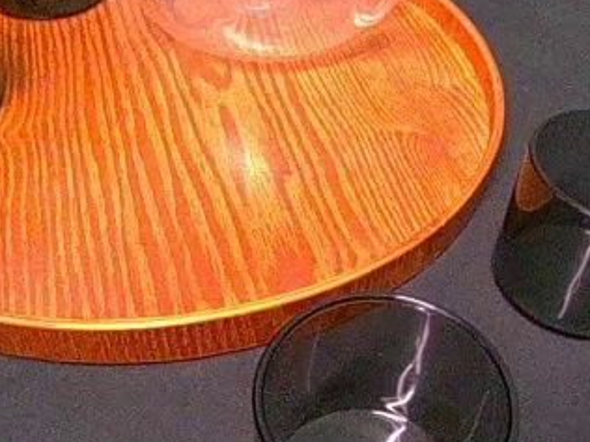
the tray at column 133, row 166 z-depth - 32.1 cm
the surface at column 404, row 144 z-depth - 33.9 cm
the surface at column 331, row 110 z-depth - 35.6 cm
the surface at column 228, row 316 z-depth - 24.1 cm
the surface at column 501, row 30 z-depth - 42.7 cm
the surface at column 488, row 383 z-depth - 19.4 cm
